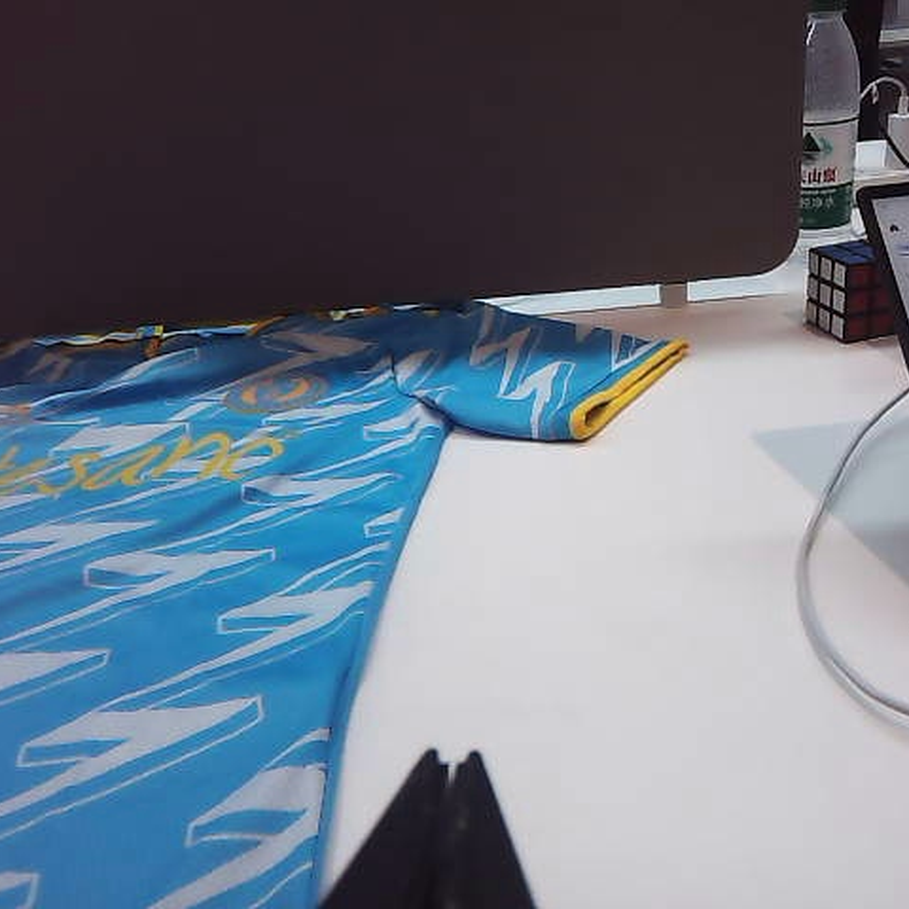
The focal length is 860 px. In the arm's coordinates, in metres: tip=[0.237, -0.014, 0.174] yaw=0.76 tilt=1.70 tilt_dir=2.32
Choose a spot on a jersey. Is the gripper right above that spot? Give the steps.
Jersey: pixel (165, 531)
Where the gripper would land: below the picture
Error right in the picture: about -0.216 m
Error up in the picture: about 0.338 m
Picture right, in the arm's axes = (cos(yaw), sin(yaw)) = (cos(0.76), sin(0.76)) = (0.725, 0.689)
Picture up, in the arm's axes = (-sin(yaw), cos(yaw)) = (-0.689, 0.725)
Move = error right * picture right + error up * picture up = -0.216 * (0.725, 0.689) + 0.338 * (-0.689, 0.725) = (-0.389, 0.096) m
Target = tip + move = (0.237, -0.014) + (-0.389, 0.096) = (-0.152, 0.082) m
Length of the move = sqrt((-0.389)^2 + 0.096^2) = 0.401 m
Lined up (within 0.02 m)? 0.401 >= 0.02, so no
